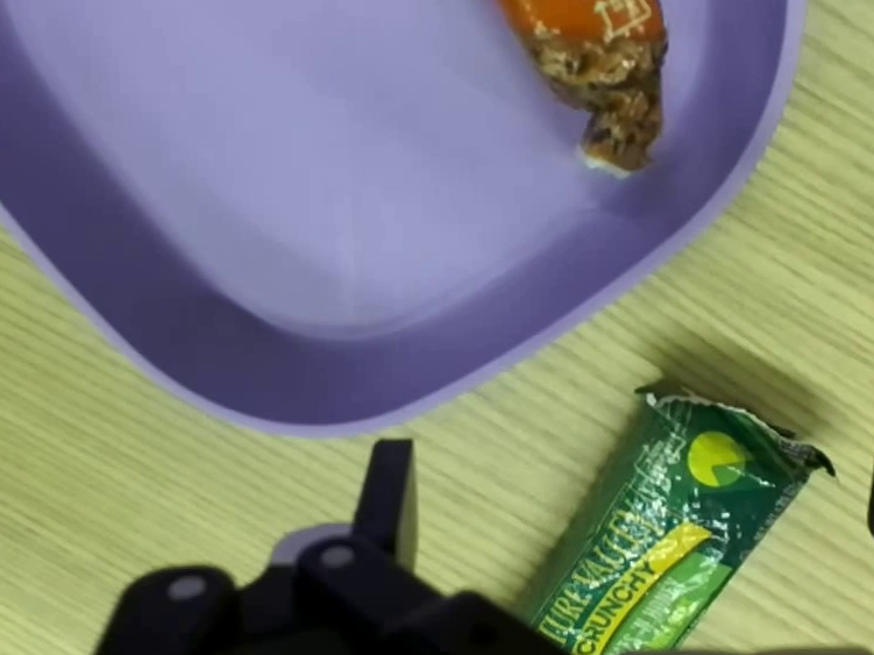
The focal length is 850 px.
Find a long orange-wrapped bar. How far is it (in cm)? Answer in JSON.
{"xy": [583, 11], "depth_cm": 15.5}
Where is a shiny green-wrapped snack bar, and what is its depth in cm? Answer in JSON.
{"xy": [706, 472], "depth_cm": 20.6}
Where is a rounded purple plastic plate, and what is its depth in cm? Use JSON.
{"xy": [262, 141], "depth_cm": 21.7}
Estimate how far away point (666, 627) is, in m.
0.228
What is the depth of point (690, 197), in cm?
18.4
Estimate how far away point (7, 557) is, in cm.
28.5
